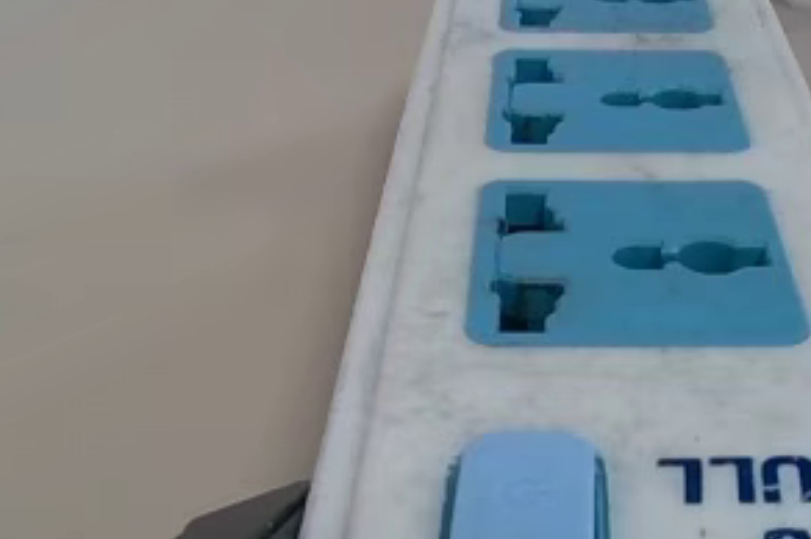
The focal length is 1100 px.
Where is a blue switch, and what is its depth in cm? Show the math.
Location: (529, 526)
Opposite edges: (442, 530), (601, 530)
Apparent size = 601 - 442 = 159 px
Actual size ≈ 1.1 cm
Depth = focal length × actual size / apparent size = 1100 × 1.1 / 159 = 7.6 cm
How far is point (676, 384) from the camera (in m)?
0.10
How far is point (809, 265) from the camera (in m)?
0.11
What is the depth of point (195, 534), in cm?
8.2
